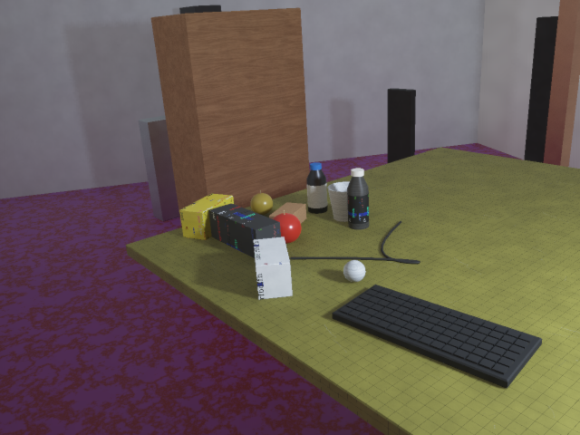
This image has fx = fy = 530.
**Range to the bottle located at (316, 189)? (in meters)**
1.39m from the camera.

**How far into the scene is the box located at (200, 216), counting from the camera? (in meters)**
It's 1.27m away.

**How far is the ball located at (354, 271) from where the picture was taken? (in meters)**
Its depth is about 1.01m.

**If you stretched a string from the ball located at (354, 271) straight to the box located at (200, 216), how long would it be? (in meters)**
Around 0.44m.

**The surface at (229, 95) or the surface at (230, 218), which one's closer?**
Pretty sure it's the surface at (230, 218).

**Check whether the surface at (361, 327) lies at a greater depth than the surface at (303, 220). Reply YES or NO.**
NO.

